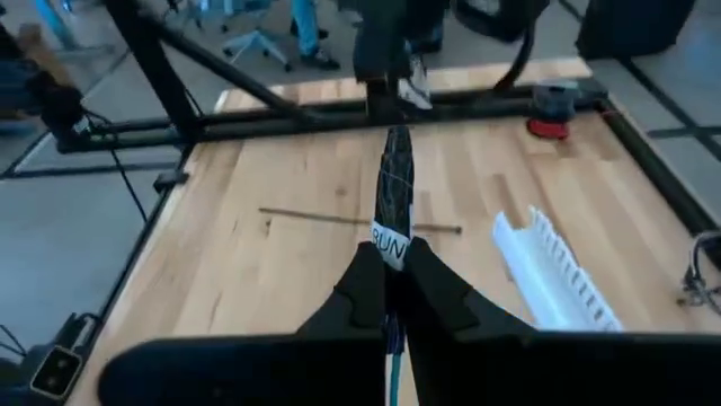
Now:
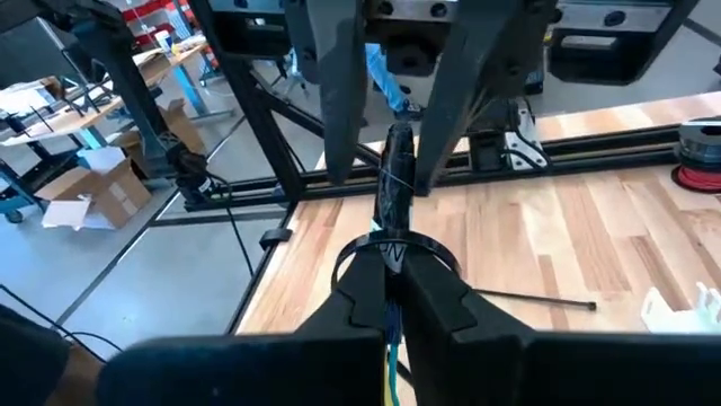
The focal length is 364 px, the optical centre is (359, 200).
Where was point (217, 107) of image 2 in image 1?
[91, 39]
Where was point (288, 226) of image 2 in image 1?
[185, 168]
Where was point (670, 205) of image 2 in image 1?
[522, 150]
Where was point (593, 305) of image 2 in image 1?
[459, 229]
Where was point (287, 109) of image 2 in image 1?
[183, 44]
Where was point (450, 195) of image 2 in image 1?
[347, 139]
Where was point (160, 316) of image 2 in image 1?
[33, 278]
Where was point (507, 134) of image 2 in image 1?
[400, 83]
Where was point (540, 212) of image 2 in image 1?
[423, 155]
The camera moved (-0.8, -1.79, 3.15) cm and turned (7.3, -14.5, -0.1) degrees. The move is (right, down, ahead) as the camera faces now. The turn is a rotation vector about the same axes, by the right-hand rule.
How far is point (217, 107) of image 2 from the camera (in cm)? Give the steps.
Match in image 1: (91, 39)
Lens distortion: small
Corrected for the turn = (91, 39) rotated by (-7.3, 14.5, 0.1) degrees = (221, 108)
Parallax in x = 221 - 217 = 4 px, too small to triangulate
Depth ≈ 360.9 cm
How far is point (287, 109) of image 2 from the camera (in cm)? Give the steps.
Match in image 1: (183, 44)
Lens distortion: small
Corrected for the turn = (183, 44) rotated by (-7.3, 14.5, 0.1) degrees = (291, 106)
Parallax in x = 291 - 287 = 4 px, too small to triangulate
Depth ≈ 58.6 cm
